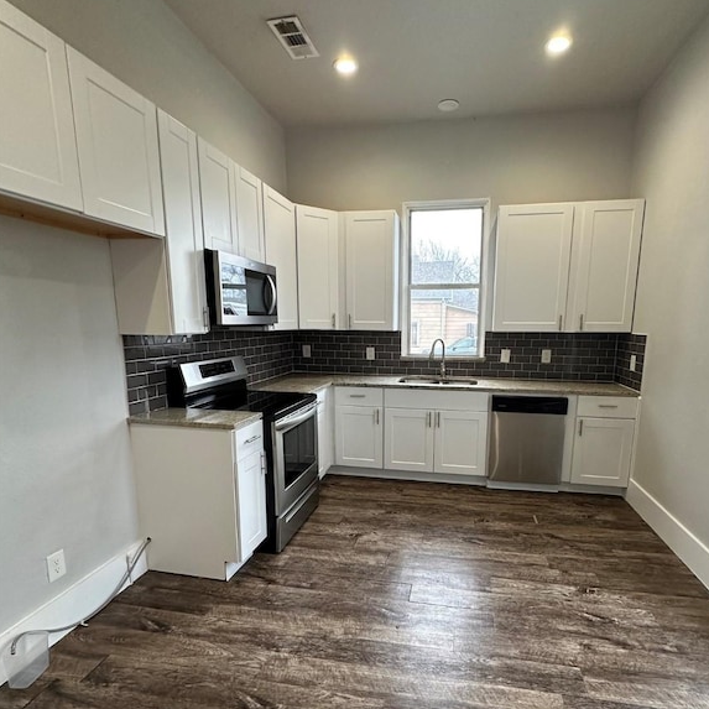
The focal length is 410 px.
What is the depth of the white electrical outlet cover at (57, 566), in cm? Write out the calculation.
Edge pixels: (54, 551), (57, 580)
Real span ≈ 13.2 cm
Span in pixels = √((57 − 54)² + (580 − 551)²) = 29 px
Depth = focal length × real span ÷ span in pixels = 410 × 13.2 ÷ 29 = 186.6 cm
